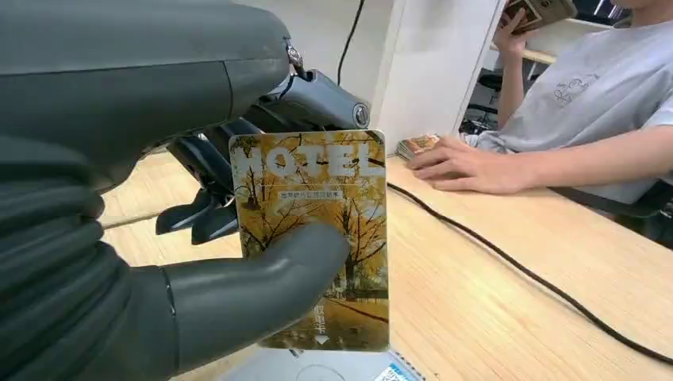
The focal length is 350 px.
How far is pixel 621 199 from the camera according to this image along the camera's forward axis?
0.565 meters

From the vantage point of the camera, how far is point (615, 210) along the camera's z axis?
0.553 meters

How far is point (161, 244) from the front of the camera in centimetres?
27.8

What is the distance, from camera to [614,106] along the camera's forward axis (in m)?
0.527

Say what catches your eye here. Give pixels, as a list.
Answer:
- card (365, 230)

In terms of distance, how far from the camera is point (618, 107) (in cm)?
52.3
